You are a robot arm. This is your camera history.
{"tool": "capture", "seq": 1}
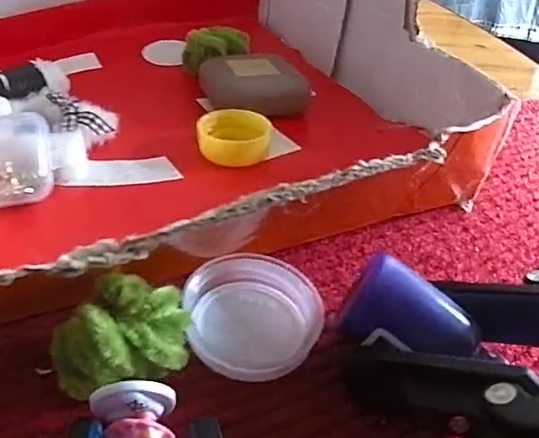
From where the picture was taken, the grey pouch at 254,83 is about 0.234 meters away.
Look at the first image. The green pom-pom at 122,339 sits 0.115 meters from the camera.
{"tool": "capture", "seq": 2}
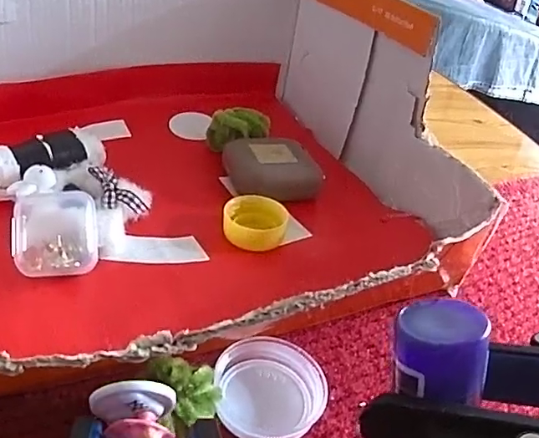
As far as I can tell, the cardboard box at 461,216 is 0.253 meters from the camera.
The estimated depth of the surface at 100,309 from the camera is 0.185 meters.
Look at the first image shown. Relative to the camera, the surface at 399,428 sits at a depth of 0.138 meters.
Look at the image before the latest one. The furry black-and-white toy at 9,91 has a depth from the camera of 0.204 meters.
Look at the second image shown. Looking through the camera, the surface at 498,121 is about 0.540 meters away.
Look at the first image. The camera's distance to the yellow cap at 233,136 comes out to 0.222 meters.
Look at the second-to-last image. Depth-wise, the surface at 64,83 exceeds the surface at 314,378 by 0.080 meters.
